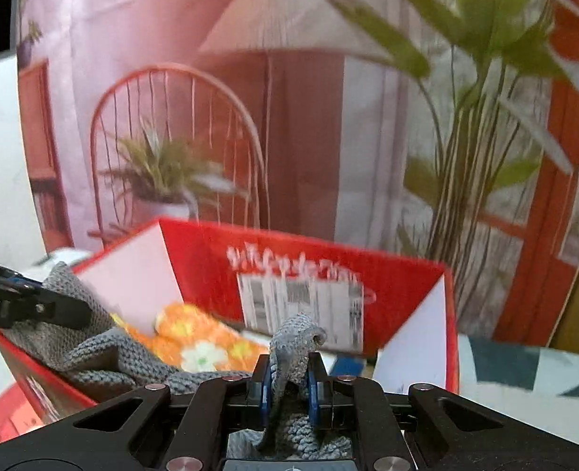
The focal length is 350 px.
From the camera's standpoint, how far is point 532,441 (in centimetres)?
5.0

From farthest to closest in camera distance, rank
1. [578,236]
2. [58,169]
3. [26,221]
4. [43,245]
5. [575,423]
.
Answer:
1. [26,221]
2. [43,245]
3. [58,169]
4. [578,236]
5. [575,423]

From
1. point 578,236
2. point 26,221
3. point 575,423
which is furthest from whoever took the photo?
point 26,221

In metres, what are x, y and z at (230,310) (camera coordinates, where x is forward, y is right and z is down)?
(0.379, -0.065, 0.082)

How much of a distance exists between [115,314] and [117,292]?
0.021m

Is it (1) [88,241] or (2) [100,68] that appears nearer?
(2) [100,68]

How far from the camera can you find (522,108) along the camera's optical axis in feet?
1.186

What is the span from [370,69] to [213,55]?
0.236 m

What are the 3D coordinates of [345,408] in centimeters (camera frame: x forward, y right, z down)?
(8.5, 1.5, 4.6)

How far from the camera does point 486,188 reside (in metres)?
0.420

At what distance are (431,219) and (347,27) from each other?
288 mm

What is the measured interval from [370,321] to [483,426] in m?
0.261

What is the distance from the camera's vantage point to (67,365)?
0.541 feet

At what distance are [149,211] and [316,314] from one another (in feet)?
1.478

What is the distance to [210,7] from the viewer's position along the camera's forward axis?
1.500 feet

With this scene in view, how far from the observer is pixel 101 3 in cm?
51.2

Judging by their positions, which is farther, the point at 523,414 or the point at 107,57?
the point at 107,57

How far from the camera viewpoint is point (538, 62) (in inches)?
12.91

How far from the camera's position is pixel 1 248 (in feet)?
3.034

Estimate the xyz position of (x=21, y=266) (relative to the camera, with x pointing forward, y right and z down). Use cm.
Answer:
(98.7, -95.0, 7.8)

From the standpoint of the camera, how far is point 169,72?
525mm

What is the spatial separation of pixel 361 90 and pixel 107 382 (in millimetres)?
435

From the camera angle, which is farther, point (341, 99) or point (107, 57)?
point (107, 57)
